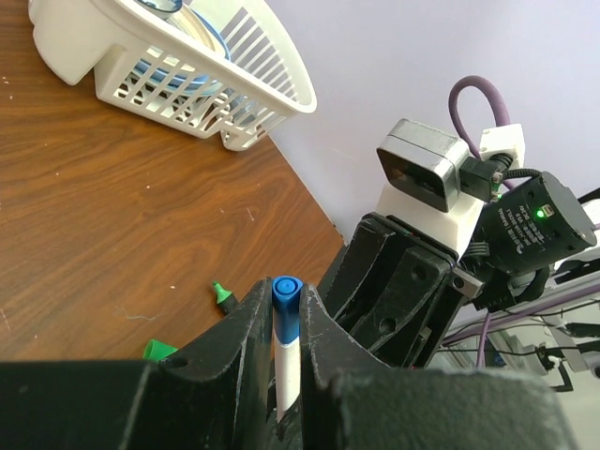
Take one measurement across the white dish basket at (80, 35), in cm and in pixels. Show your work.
Real span ≈ 38.8 cm
Edge pixels: (57, 75), (307, 75)
Span in the image = 307 - 57 = 250 px
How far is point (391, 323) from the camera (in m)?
0.197
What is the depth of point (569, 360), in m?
0.786
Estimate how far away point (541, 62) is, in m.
0.620
